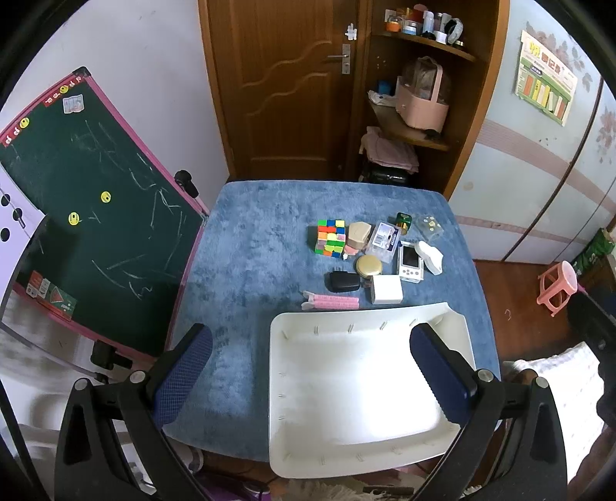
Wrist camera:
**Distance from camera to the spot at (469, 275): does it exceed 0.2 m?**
Yes.

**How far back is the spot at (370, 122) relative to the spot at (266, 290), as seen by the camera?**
0.768 m.

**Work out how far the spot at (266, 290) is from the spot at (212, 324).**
0.123 m.

